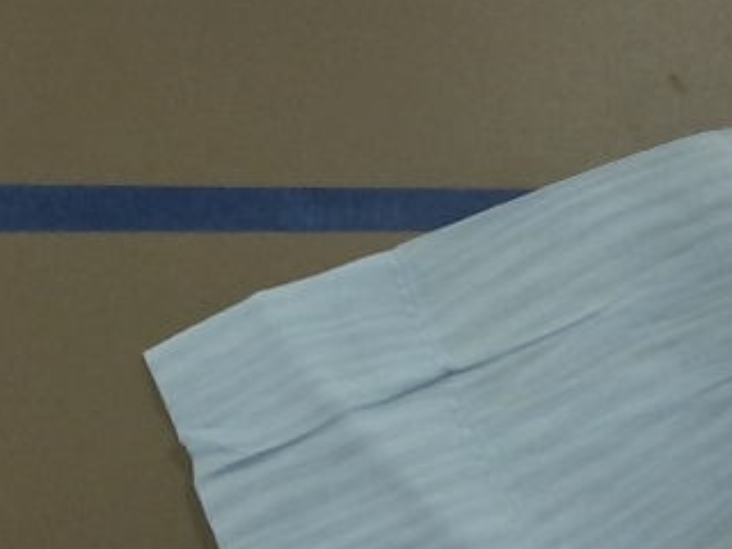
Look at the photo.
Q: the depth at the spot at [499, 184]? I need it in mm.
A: 217mm
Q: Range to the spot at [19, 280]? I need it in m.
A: 0.190m
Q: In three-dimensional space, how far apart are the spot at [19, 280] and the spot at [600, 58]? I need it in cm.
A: 13.2cm
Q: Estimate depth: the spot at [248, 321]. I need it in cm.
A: 19.3cm
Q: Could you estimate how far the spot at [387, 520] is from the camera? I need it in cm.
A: 18.0cm
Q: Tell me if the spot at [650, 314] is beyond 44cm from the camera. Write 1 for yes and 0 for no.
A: 0
